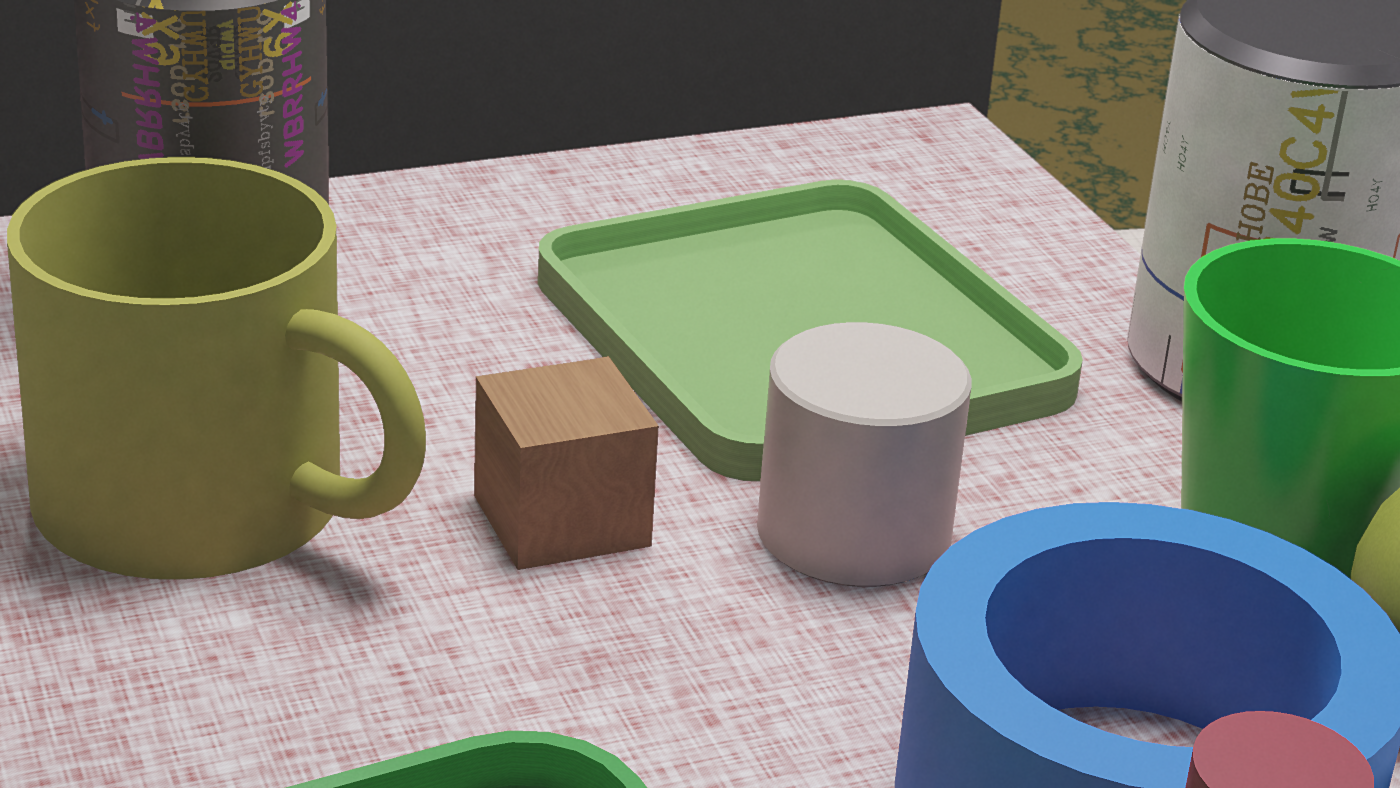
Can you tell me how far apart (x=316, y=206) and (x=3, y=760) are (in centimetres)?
15.8

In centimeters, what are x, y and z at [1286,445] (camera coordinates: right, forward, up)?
(14.0, 61.9, -1.2)

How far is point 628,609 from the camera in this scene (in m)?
0.63

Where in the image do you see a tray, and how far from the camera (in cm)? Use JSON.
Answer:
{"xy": [779, 280], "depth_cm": 78.1}

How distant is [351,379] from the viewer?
2.368 feet

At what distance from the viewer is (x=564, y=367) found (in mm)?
662

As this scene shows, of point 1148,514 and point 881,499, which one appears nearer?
point 1148,514

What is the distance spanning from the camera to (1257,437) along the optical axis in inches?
24.48

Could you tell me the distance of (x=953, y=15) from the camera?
3.582 ft

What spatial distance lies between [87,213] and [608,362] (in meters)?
0.14

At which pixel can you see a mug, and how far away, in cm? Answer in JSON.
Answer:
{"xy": [192, 382], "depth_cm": 60.7}

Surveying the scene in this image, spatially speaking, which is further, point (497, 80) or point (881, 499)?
point (497, 80)

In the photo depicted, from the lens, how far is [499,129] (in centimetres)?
106.8

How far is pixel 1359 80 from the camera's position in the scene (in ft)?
2.21

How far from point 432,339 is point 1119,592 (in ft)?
0.78

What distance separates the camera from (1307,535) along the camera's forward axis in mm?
634

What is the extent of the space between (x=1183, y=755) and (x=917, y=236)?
305 millimetres

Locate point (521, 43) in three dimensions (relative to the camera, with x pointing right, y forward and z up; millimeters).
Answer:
(-73, 1051, 143)

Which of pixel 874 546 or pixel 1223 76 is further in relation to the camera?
pixel 1223 76
